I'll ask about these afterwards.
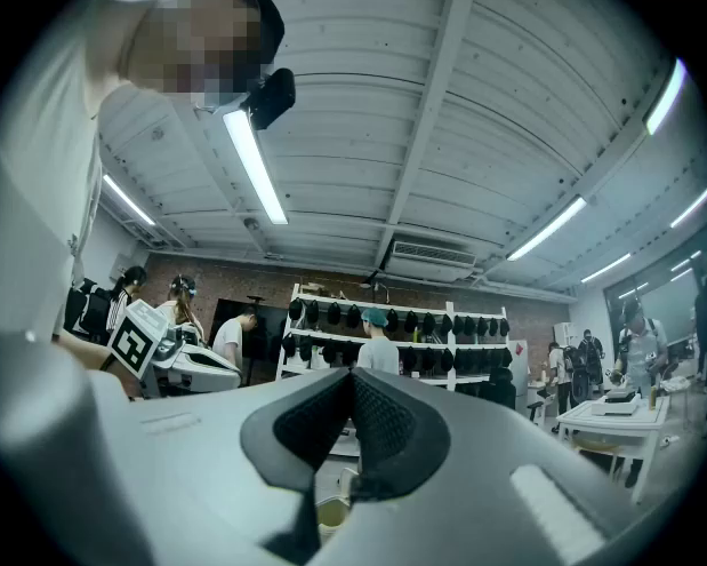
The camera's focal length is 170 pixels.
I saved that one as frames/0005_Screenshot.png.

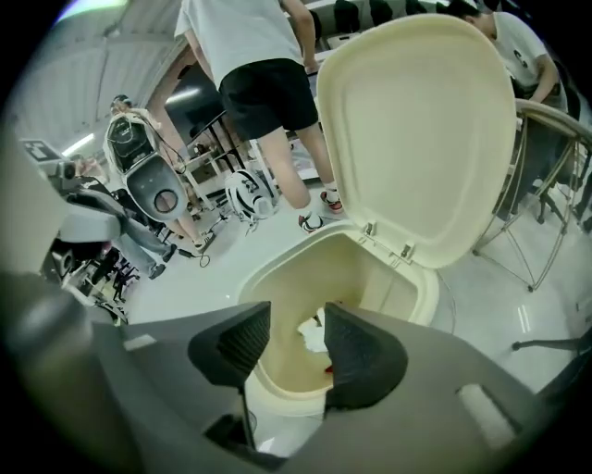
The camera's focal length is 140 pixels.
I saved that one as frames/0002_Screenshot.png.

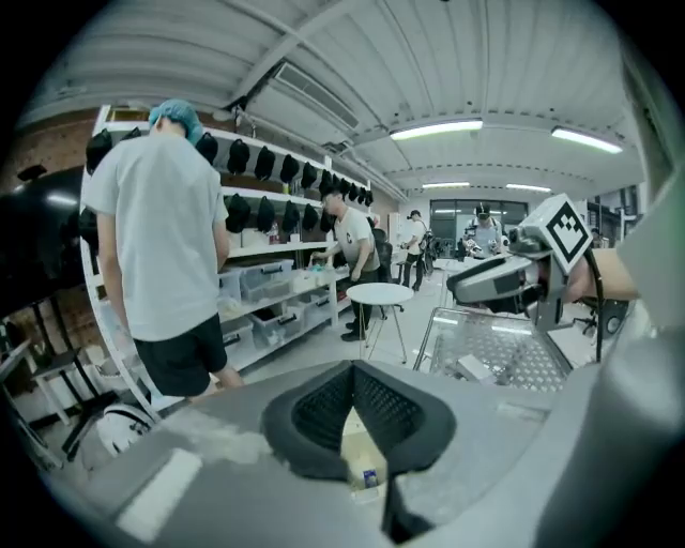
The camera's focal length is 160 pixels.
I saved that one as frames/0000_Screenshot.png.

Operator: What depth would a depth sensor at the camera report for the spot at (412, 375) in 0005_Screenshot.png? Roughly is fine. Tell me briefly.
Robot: That's 1.8 m.
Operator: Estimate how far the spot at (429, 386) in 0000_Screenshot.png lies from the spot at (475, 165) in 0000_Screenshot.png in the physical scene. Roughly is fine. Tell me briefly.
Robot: Best guess: 4.6 m.
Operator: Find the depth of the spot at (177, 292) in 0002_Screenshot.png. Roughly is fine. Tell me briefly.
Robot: Roughly 0.9 m from the viewpoint.
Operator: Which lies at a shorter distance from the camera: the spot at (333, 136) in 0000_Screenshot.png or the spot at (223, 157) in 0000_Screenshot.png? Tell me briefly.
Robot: That's the spot at (223, 157) in 0000_Screenshot.png.
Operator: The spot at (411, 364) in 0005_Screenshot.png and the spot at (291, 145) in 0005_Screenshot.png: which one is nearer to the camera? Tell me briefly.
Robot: That's the spot at (291, 145) in 0005_Screenshot.png.
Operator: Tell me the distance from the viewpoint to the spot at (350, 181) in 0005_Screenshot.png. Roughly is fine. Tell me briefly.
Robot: I'd say 1.6 m.
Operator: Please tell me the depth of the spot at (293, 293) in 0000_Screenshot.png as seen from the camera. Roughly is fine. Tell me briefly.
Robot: Estimated at 1.4 m.
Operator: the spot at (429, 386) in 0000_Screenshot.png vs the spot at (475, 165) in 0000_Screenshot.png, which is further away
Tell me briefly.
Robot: The spot at (475, 165) in 0000_Screenshot.png sits farther back.
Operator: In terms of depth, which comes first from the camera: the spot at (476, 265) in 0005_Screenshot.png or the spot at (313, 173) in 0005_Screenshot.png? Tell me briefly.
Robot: The nearer one is the spot at (313, 173) in 0005_Screenshot.png.
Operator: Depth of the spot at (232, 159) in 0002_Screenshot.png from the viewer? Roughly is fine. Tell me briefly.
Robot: It's roughly 1.9 m from the lens.
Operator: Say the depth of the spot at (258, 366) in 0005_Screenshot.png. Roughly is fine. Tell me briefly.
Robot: Roughly 2.2 m from the viewpoint.
